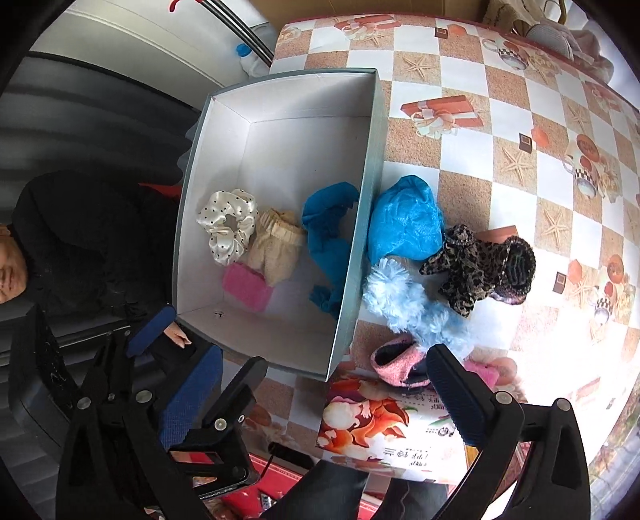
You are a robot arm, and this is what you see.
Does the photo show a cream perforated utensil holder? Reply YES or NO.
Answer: NO
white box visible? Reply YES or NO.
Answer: YES
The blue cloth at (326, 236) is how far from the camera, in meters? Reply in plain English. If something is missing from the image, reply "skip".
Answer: The blue cloth at (326, 236) sits about 0.257 metres away.
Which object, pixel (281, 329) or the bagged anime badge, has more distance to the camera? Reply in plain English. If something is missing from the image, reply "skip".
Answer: skip
